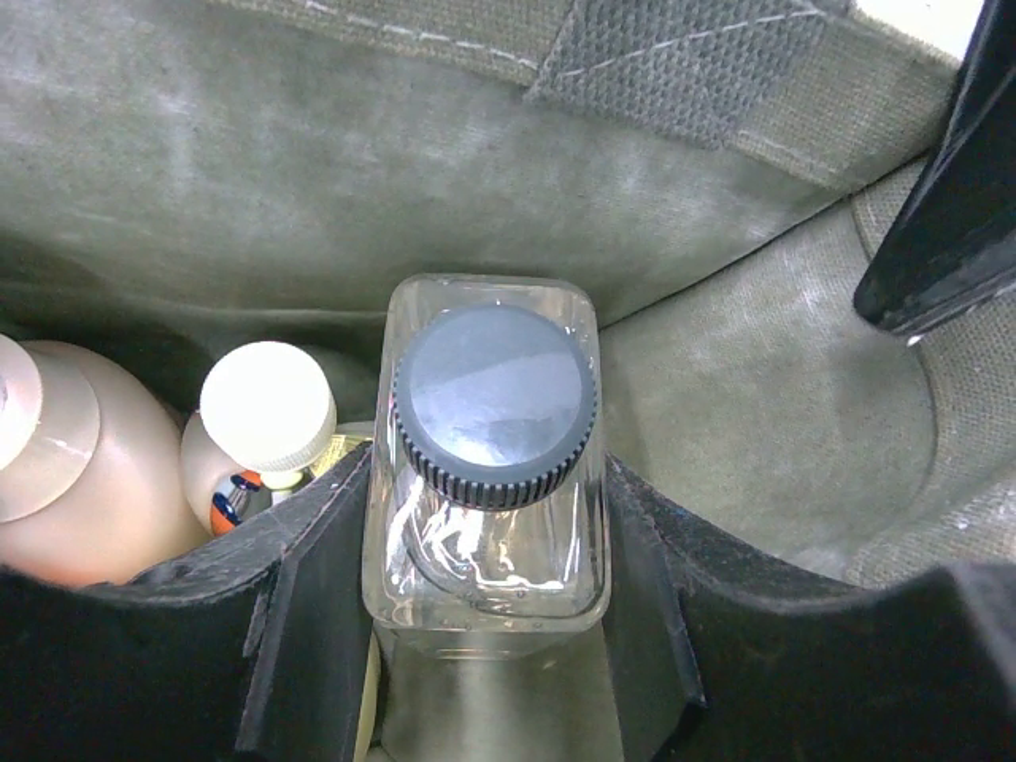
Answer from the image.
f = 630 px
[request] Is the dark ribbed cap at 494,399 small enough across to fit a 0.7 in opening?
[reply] No.
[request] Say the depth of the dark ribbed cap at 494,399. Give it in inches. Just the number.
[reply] 4.0
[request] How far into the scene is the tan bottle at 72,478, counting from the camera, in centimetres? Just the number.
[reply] 15.9
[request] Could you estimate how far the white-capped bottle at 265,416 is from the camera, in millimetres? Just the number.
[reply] 150
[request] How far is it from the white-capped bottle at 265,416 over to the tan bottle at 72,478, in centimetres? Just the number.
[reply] 5.8
